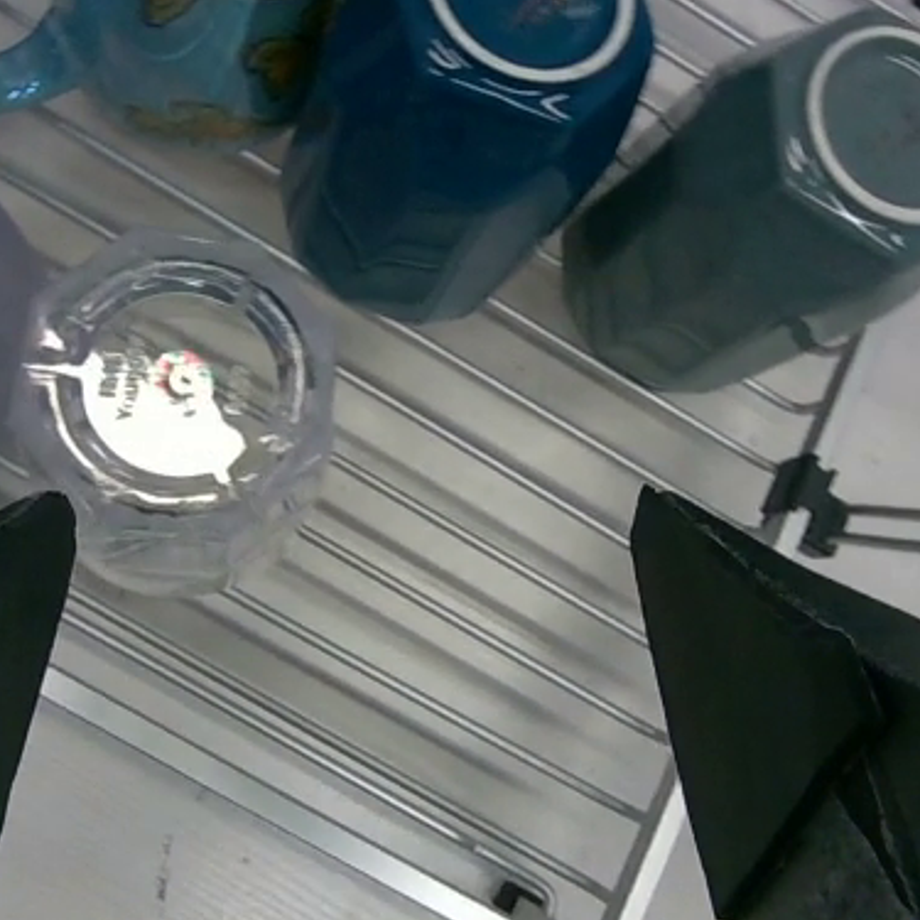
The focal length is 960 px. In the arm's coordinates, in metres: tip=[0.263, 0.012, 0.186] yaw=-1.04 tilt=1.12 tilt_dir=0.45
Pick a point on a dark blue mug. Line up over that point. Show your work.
Dark blue mug: pixel (486, 60)
Spot straight below the gripper: (269, 623)
Offset right in the picture ≈ 0.029 m
Offset up in the picture ≈ 0.103 m
Picture right, in the arm's axes = (cos(yaw), sin(yaw)) = (cos(-1.04), sin(-1.04)) = (0.506, -0.862)
Picture up, in the arm's axes = (-sin(yaw), cos(yaw)) = (0.862, 0.506)
Move = offset right * picture right + offset up * picture up = 0.029 * (0.506, -0.862) + 0.103 * (0.862, 0.506) = (0.103, 0.027) m
Target = tip + move = (0.263, 0.012) + (0.103, 0.027) = (0.366, 0.039) m
Length of the move = sqrt(0.103^2 + 0.027^2) = 0.106 m
Lined up before the move (within 0.02 m)? 0.106 >= 0.02, so no
